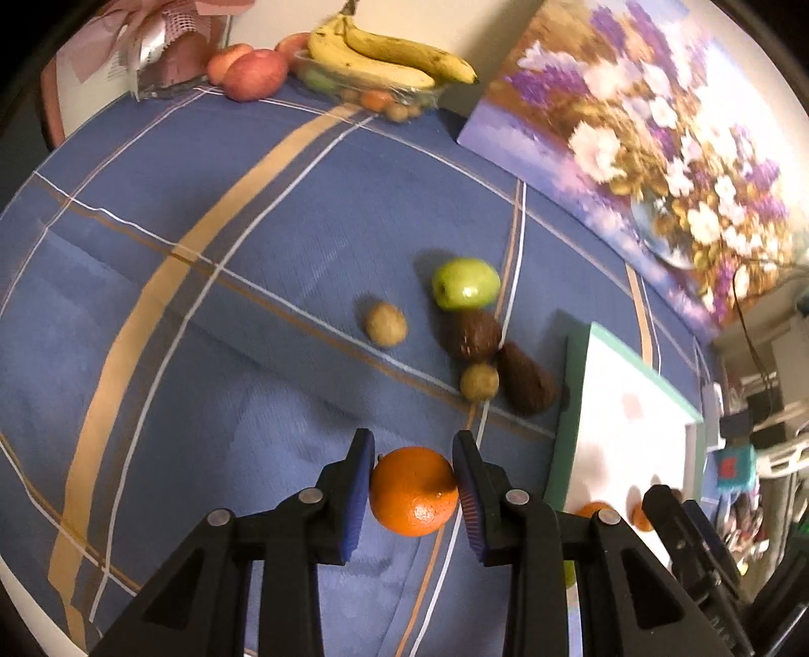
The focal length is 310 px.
### If a depth cutoff kept only the closer of the wrinkled dark fruit at column 529, row 386 and the orange at column 414, row 489, would the wrinkled dark fruit at column 529, row 386 be cut out?
Yes

### If the image were rotated by 180 degrees, would the green apple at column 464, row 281 lie to the right or left of the flower painting?
Right

### The arm must reach the flower painting, starting from the orange at column 414, row 489; which direction across the image is that, right or left?
Right

### In a nearest-first ordering of the orange at column 414, row 489 and the flower painting by distance from the camera, would placing the flower painting first be wrong or correct?
Wrong

### Turning the photo upside down by flipping it top to bottom, on which side would the wrinkled dark fruit at column 529, row 386 appear, left or right?
Right

### Relative to the wrinkled dark fruit at column 529, row 386, is steering to the right a move toward or away from it?
Toward

